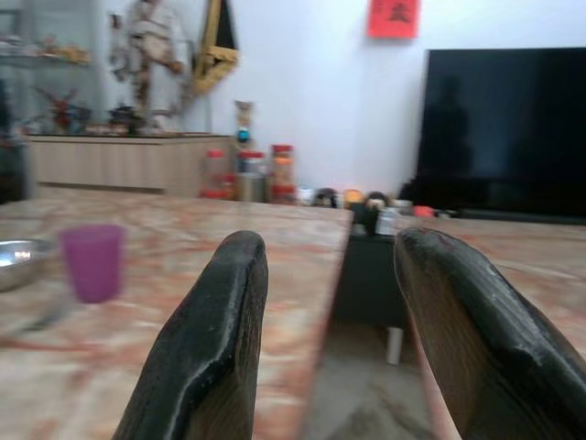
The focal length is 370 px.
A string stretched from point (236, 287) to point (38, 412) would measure 0.31 metres.
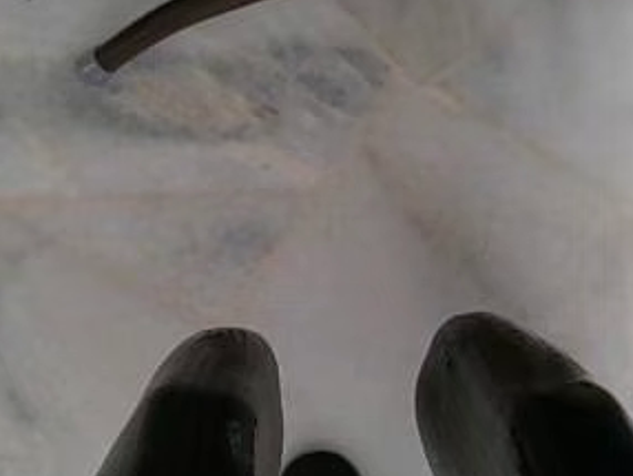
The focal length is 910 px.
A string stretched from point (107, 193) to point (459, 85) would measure 0.29 metres.
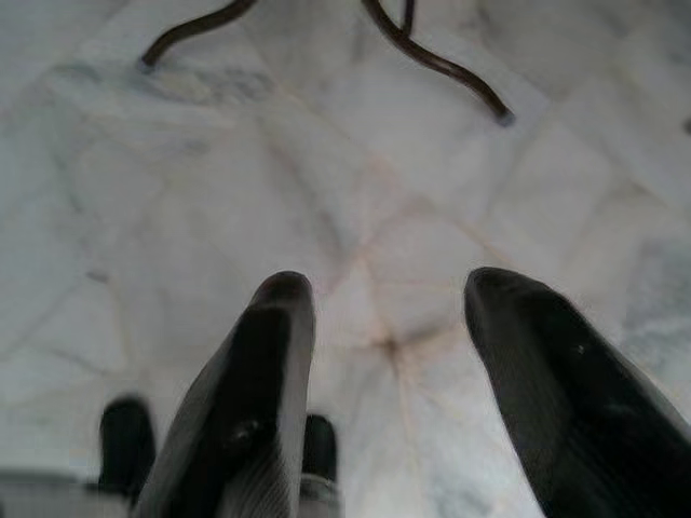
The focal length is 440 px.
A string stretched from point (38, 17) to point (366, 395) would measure 0.93 metres.
